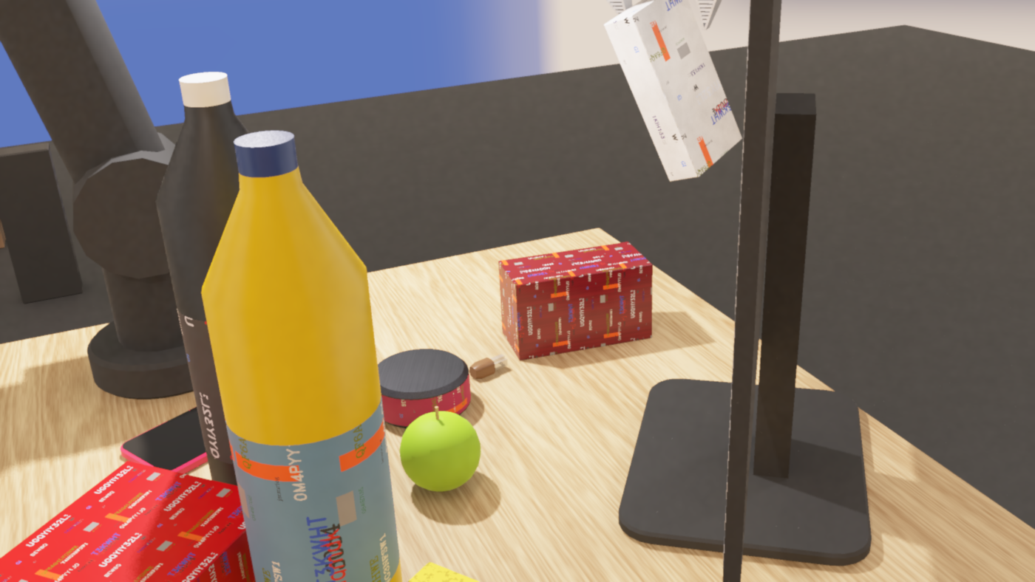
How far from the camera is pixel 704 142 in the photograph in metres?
1.06

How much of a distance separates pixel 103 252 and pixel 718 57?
528.1 cm

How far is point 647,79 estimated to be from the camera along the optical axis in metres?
1.03

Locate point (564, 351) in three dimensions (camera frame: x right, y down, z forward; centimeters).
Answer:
(4.4, 5.6, 95.5)

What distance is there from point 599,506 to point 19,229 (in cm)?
269.5

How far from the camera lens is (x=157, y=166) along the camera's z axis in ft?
2.77

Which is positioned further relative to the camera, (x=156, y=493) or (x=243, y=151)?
(x=156, y=493)

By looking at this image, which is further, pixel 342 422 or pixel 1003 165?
pixel 1003 165

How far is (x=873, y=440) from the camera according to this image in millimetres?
800

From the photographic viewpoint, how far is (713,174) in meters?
3.86

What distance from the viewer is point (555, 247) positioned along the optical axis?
1.20m

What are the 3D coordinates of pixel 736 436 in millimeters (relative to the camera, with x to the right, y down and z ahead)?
(94, 63, 440)

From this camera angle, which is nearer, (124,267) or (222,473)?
(222,473)

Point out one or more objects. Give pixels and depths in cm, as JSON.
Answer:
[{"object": "plug", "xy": [487, 366], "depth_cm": 91.5}, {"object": "bottle", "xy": [299, 379], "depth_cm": 52.9}]

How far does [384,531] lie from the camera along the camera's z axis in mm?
600

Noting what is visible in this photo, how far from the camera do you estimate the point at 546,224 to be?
11.341ft

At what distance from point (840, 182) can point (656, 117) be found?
2.86 metres

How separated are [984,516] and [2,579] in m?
0.64
